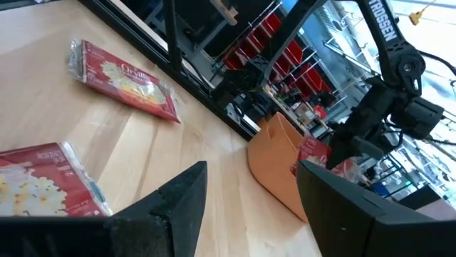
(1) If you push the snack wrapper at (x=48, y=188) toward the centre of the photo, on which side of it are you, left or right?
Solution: left
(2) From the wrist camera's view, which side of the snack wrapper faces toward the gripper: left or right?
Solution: right
